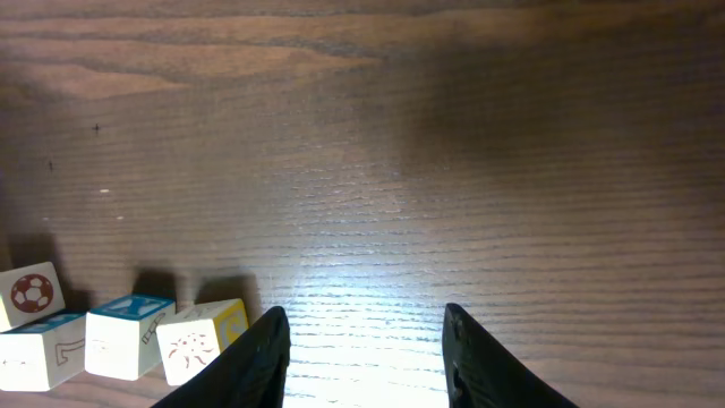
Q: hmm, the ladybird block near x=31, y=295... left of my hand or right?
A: left
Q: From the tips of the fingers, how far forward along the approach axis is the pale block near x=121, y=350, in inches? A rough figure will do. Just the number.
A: 2
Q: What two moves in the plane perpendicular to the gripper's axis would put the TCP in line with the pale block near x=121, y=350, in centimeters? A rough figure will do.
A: left: 12 / down: 7
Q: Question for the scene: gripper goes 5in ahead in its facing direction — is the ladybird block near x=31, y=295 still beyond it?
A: no
